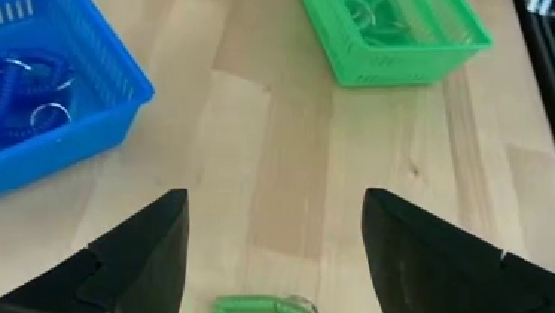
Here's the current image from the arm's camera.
(1) I'm wondering how far the surface at (85, 280) is from the surface at (176, 133).
(1) 26.9 centimeters (2) 16.5 centimeters
Solution: (1) 26.9 centimeters
(2) Estimate the camera's range to the surface at (308, 58).
(1) 19.4 centimeters (2) 4.4 centimeters (3) 9.3 centimeters (4) 40.6 centimeters
Solution: (4) 40.6 centimeters
(3) Can you see whether the surface at (286, 66) or the surface at (176, 133) is farther from the camera?
(1) the surface at (176, 133) (2) the surface at (286, 66)
Solution: (2) the surface at (286, 66)
(4) distance from camera to the surface at (430, 219)?
(1) 6.0 centimeters (2) 9.0 centimeters
Solution: (2) 9.0 centimeters
(5) So is the surface at (338, 213) further from the camera than 80 centimeters, would you say?
(1) No (2) Yes
Solution: (1) No
(6) Which one is less deep in the scene, the surface at (85, 280) or the surface at (332, 239)?
(1) the surface at (332, 239) (2) the surface at (85, 280)
Solution: (2) the surface at (85, 280)
